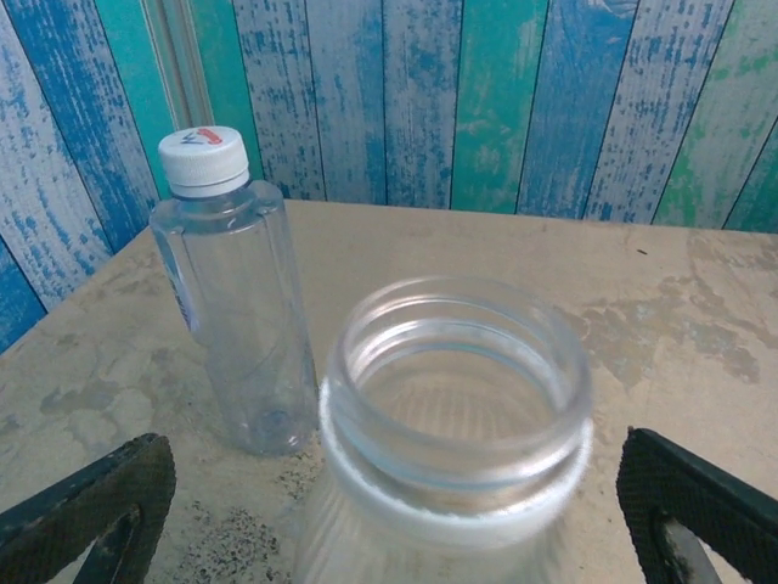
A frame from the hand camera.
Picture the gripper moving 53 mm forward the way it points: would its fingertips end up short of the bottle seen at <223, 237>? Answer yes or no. Yes.
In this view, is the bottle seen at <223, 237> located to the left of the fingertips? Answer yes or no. Yes.
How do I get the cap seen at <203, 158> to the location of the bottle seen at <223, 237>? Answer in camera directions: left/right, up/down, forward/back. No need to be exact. 3 mm to the right; 28 mm down; 13 mm forward.
